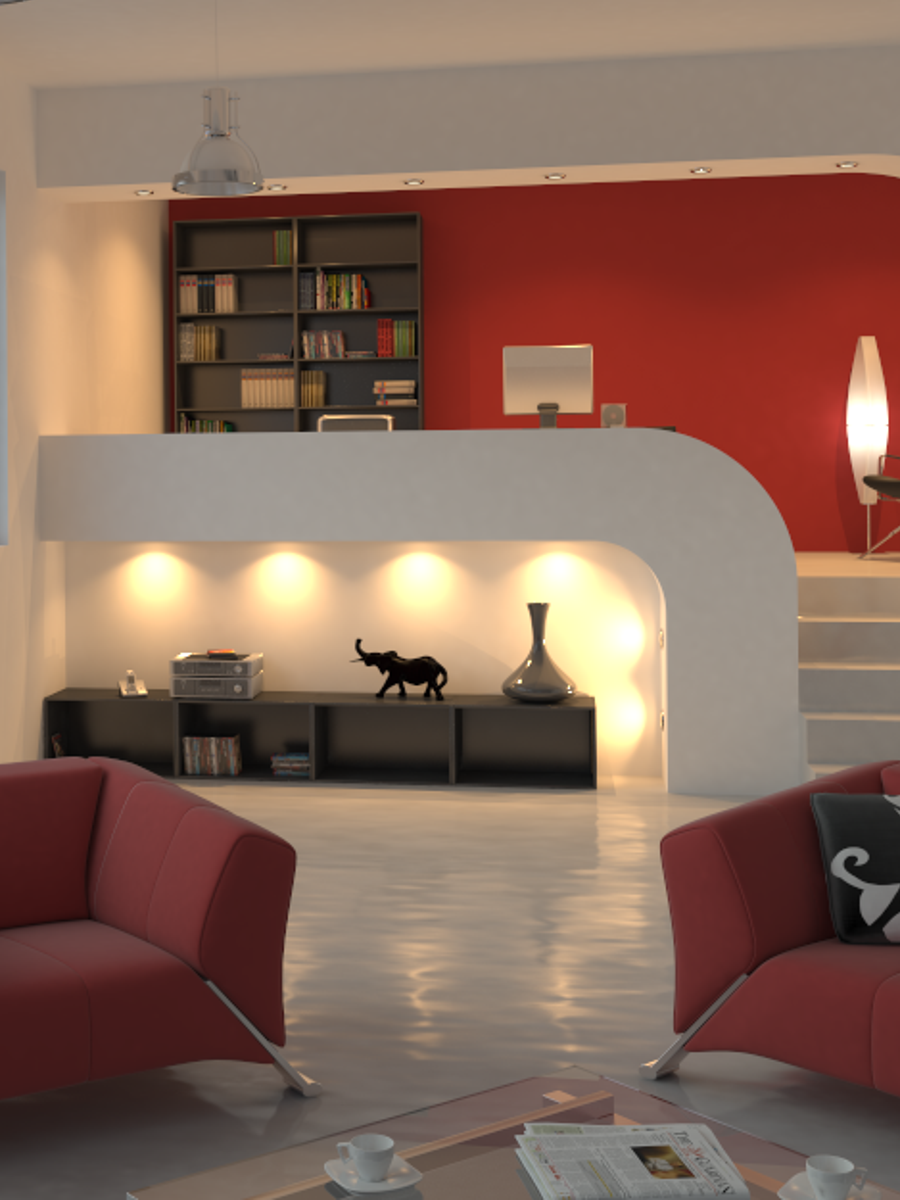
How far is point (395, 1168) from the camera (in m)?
2.971
